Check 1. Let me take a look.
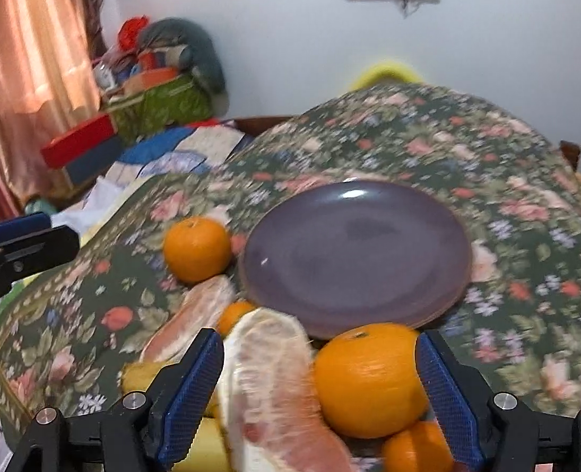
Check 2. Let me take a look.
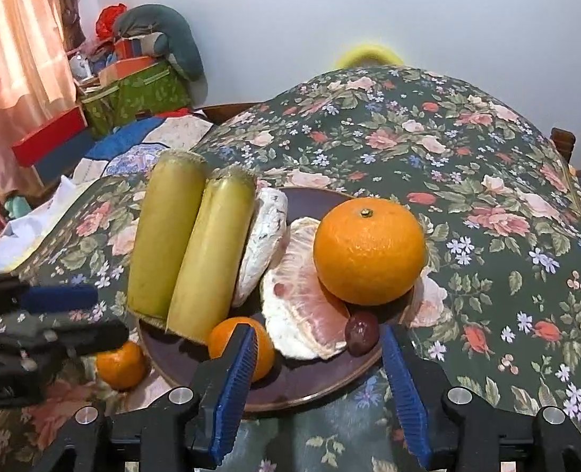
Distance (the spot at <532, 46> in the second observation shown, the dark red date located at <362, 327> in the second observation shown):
143.6 centimetres
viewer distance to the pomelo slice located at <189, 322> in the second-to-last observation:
21.9 centimetres
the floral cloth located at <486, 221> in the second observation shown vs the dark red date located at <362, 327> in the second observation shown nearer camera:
the dark red date
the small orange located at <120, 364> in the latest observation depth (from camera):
17.1 centimetres
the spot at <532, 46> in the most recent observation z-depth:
88.9 centimetres
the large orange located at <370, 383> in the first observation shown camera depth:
13.6 centimetres
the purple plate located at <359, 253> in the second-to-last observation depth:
27.6 centimetres
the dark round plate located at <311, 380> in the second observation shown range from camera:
16.2 centimetres
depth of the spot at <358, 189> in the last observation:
31.9 centimetres
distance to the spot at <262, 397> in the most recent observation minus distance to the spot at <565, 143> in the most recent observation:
-42.8 centimetres
